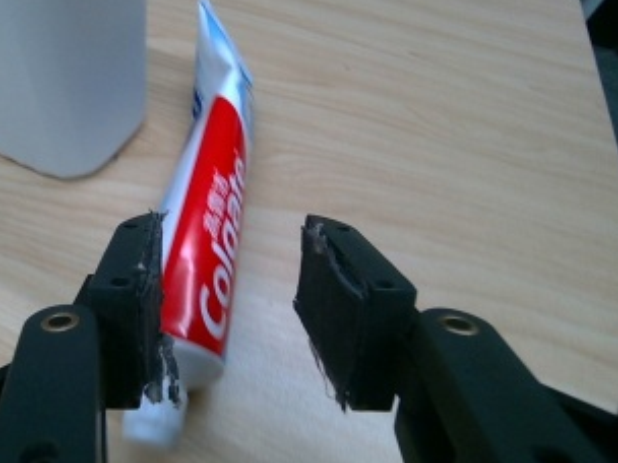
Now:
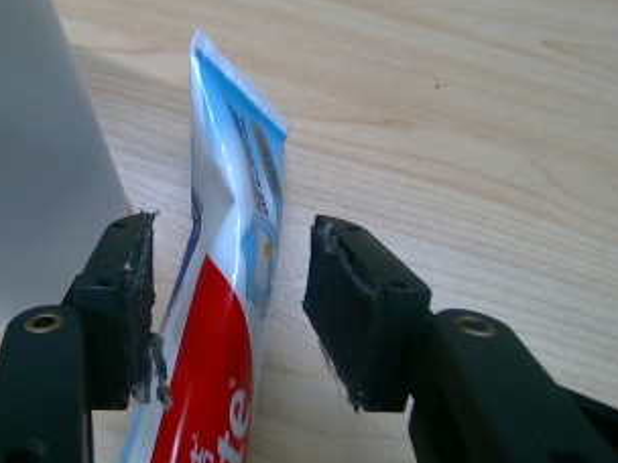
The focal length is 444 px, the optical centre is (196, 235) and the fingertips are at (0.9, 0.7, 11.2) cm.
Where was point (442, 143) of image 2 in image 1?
[352, 95]
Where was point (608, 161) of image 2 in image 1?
[453, 110]
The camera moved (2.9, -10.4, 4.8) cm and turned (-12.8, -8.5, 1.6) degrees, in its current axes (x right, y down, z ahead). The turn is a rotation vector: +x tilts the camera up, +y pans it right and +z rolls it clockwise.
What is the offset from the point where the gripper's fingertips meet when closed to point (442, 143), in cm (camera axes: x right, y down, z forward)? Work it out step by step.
Match in image 1: (352, 95)
Lens distortion: small
Corrected for the turn = (352, 95) rotated by (12.8, 8.5, -1.6) degrees = (447, -46)
Shift in y = -46 - 143 = -189 px
Pixels from centre = -46 - 235 = -281 px
Depth = (focal length * move down - pixels from centre * move ahead) / shift = (444 * (-10.4) - (-281) * 4.8) / (-189) = (-4617.6 - (-1348.8)) / (-189) = -3268.8 / (-189) = 17.3 cm
Right of the camera = (x - centre x) * depth / focal length = (442 - 196) * 17.3 / 444 = 9.6 cm
Down from the camera = (y - centre y) * depth / focal length = (143 - 235) * 17.3 / 444 = -3.6 cm
Offset = (right, down, depth) - fingertips = (9.6, -3.6, 17.3) - (0.9, 0.7, 11.2) = (8.7, -4.3, 6.1) cm
Between the fingers? no
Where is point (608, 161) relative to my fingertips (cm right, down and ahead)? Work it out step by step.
Match in image 1: (453, 110)
Lens distortion: small
Corrected for the turn = (453, 110) rotated by (12.8, 8.5, -1.6) degrees = (579, -39)
Shift in y = -39 - 161 = -200 px
Pixels from centre = -39 - 235 = -274 px
Depth = (focal length * move down - pixels from centre * move ahead) / shift = (444 * (-10.4) - (-274) * 4.8) / (-200) = (-4617.6 - (-1315.2)) / (-200) = -3302.4 / (-200) = 16.5 cm
Right of the camera: about 15.5 cm
Down from the camera: about -2.8 cm
Offset = (right, down, depth) - fingertips = (15.5, -2.8, 16.5) - (0.9, 0.7, 11.2) = (14.6, -3.5, 5.3) cm
Between the fingers? no
